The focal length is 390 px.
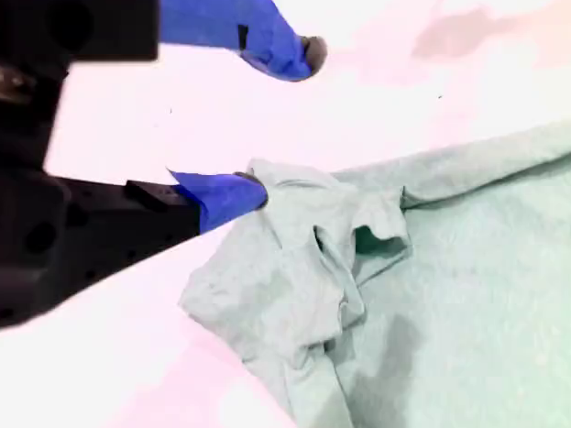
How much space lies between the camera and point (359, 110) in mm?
231

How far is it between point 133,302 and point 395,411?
0.240m

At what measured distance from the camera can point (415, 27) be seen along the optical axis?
221 millimetres

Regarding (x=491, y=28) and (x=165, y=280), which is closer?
(x=491, y=28)

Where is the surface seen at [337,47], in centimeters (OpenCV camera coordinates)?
(3.5, -12.2, 26.1)

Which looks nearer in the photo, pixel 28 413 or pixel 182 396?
pixel 182 396

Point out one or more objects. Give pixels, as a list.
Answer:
- rumpled cloth (429,298)

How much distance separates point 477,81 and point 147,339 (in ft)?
0.945

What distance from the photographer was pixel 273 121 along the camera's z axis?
0.930 ft

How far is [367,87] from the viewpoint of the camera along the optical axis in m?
0.233

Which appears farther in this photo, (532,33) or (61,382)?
(61,382)

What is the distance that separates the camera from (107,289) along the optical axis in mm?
371

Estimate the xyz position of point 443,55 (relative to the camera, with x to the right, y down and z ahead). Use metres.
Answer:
(0.082, -0.091, 0.203)

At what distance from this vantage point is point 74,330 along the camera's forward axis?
39.0cm

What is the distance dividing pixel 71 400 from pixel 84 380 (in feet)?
0.079

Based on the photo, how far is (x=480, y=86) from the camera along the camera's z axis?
7.25 inches

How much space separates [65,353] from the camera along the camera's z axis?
1.274 ft

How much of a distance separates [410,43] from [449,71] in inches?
1.43
